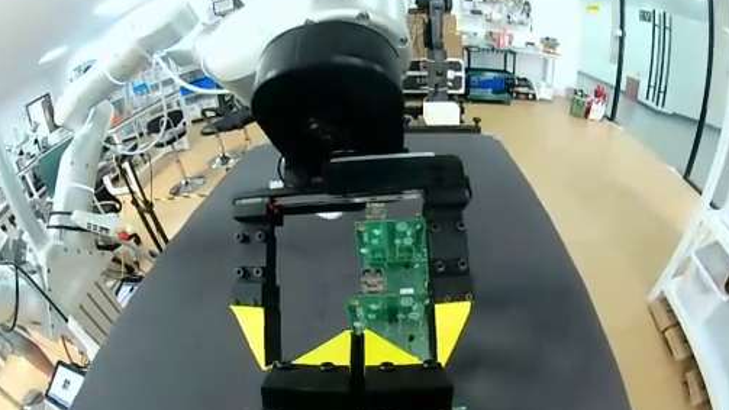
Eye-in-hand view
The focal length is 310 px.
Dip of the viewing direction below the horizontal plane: 34°
